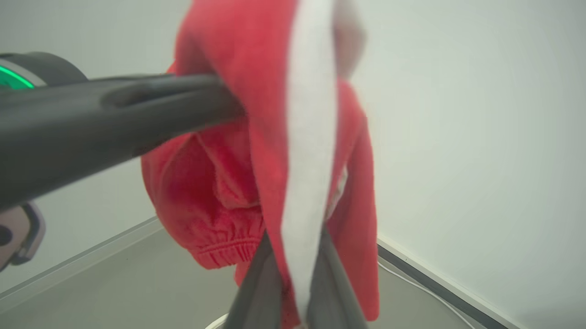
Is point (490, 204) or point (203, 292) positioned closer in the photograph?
point (490, 204)

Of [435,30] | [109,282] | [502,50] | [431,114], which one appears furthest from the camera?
[109,282]

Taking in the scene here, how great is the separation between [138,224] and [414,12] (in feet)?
2.916

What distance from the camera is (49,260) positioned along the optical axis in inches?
21.22

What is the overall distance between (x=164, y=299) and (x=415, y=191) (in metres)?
0.729

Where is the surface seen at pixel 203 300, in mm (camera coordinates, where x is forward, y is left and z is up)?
(622, 244, -334)

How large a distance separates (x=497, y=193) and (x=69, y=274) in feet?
3.446

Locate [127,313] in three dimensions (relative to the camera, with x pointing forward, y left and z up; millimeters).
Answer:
(557, 416, -337)

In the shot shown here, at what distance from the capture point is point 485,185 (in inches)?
17.02

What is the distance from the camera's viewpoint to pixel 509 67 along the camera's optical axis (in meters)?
0.342

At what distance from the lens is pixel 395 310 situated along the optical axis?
531 mm

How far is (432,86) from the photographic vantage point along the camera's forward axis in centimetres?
43.7

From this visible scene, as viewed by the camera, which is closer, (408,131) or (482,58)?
(482,58)

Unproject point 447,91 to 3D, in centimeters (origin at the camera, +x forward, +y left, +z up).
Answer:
(42.1, -29.8, 17.3)

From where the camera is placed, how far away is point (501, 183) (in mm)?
409

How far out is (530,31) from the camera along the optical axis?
30.7 centimetres

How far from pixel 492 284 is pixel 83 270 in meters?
1.069

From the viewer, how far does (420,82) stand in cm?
45.0

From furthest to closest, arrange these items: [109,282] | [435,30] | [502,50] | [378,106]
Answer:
[109,282], [378,106], [435,30], [502,50]

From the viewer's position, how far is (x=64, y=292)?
0.550 meters

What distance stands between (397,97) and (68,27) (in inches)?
28.09

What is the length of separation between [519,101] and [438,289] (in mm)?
482

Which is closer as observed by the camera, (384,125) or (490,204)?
(490,204)
